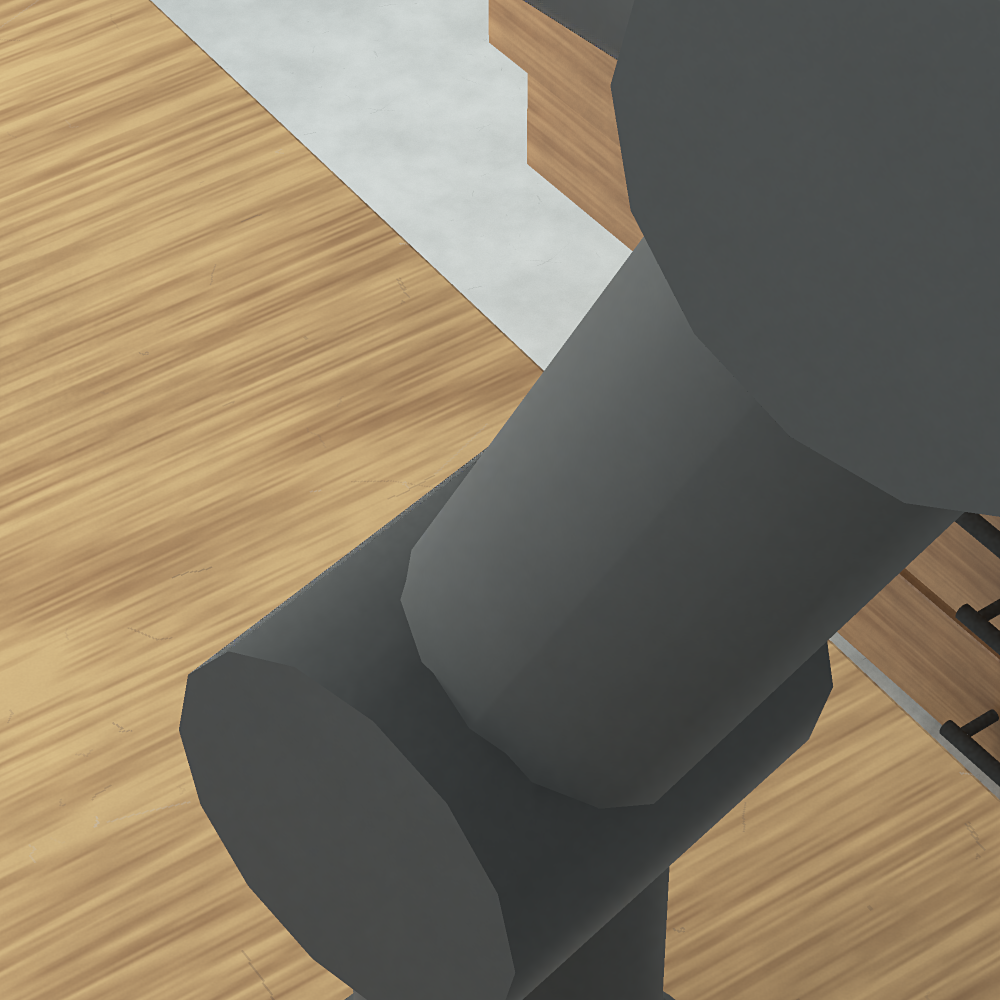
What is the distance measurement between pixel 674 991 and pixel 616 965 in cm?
17.0

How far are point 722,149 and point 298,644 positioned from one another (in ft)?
0.67

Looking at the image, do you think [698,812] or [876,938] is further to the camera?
[876,938]

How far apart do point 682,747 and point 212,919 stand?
0.981 feet

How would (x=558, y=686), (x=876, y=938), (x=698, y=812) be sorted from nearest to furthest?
(x=558, y=686) < (x=698, y=812) < (x=876, y=938)

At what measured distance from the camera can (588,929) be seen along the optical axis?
0.64 metres

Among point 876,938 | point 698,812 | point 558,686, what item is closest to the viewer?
point 558,686

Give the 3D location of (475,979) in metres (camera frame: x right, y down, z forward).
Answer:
(-0.005, 0.096, 0.627)

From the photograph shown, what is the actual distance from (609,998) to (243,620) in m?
0.29

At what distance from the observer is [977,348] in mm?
428

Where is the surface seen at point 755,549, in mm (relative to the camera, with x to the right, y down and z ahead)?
(42, 8, 520)

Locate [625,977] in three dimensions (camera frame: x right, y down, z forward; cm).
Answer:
(2.7, 10.4, 68.7)

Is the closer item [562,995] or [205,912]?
[562,995]

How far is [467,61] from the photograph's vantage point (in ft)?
8.12

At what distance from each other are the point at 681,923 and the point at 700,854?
0.083 ft

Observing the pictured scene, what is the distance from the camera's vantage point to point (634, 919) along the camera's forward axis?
67.5 cm

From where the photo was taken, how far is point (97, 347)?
1.04 metres

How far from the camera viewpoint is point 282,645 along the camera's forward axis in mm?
620

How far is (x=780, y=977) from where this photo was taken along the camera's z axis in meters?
0.85

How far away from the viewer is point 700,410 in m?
0.50

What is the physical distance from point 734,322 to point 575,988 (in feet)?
0.83

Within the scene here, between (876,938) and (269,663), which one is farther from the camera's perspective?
(876,938)

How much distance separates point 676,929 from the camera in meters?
0.86
